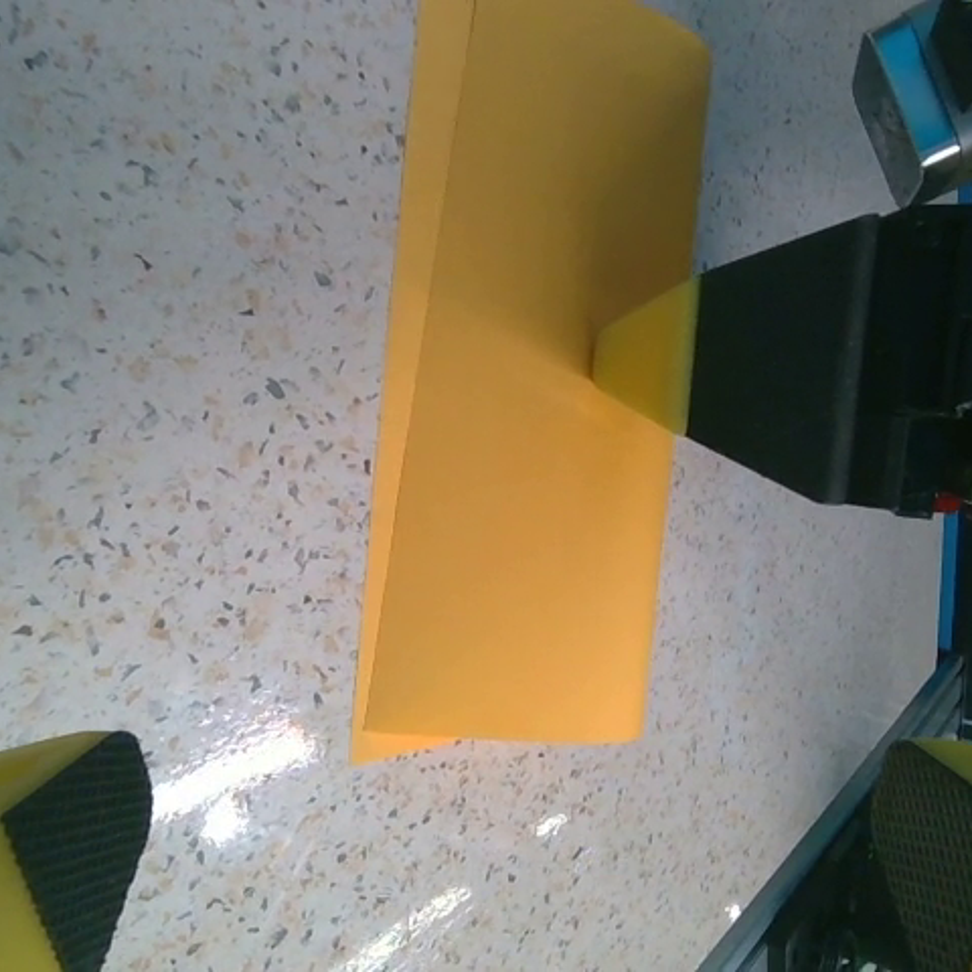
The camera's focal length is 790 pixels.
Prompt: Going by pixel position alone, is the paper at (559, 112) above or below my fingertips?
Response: In the photo, the paper at (559, 112) is above the fingertips.

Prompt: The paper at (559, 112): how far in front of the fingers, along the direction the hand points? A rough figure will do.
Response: Close to 18 centimeters.

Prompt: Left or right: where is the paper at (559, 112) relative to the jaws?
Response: Going by the photo, right.

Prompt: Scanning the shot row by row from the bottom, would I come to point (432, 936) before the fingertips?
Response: Yes.

